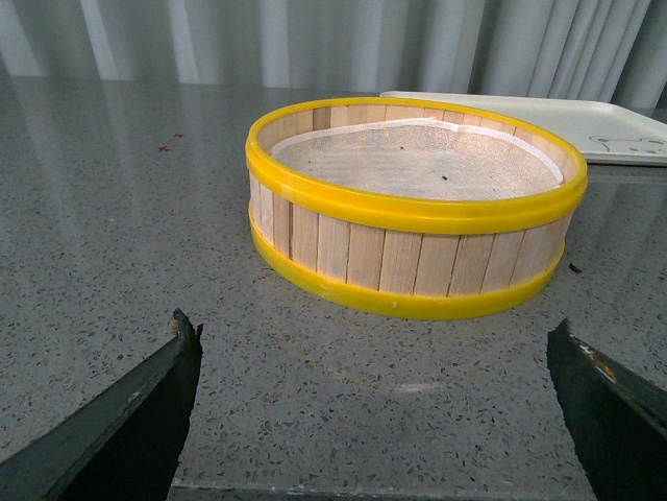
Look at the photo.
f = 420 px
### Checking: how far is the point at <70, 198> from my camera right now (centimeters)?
32.5 cm

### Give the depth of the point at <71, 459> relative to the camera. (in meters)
0.061 m

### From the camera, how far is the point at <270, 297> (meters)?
0.233 m

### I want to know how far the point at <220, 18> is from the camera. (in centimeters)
67.8 cm

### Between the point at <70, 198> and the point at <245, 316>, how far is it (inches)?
8.1 in

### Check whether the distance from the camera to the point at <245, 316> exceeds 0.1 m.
yes

